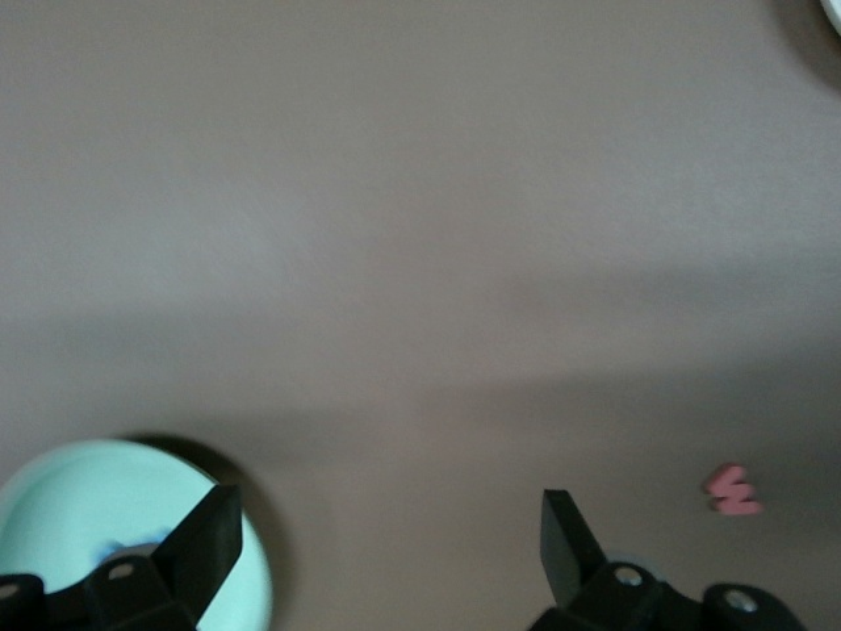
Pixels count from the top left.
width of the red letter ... 0.028 metres
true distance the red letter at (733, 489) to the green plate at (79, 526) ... 0.463 metres
